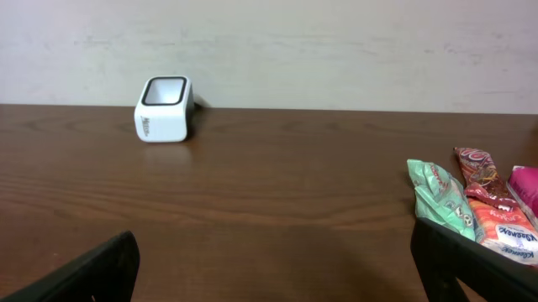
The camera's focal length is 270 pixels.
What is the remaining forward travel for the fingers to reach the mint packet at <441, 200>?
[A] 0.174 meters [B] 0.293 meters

[A]

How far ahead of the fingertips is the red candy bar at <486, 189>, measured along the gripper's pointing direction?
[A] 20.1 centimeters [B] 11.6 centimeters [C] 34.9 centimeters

[A]

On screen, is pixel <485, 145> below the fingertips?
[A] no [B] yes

[A]

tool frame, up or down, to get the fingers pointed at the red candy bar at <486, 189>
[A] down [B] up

[A]

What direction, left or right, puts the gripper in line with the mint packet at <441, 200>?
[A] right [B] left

[A]

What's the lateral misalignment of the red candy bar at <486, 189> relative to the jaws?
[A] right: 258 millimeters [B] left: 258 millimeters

[A]

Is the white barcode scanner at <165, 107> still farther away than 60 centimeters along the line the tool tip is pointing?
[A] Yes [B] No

[B]

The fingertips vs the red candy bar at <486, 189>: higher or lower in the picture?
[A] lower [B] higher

[A]

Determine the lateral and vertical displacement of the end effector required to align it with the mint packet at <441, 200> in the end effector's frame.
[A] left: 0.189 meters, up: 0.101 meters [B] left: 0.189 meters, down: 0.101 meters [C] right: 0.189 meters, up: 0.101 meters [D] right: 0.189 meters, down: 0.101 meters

[D]

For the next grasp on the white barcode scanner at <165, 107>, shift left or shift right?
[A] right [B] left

[B]

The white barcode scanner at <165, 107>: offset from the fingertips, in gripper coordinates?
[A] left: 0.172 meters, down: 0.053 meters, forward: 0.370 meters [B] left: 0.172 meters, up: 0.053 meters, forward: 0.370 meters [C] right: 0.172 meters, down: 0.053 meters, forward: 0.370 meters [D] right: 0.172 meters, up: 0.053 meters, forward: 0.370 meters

[A]

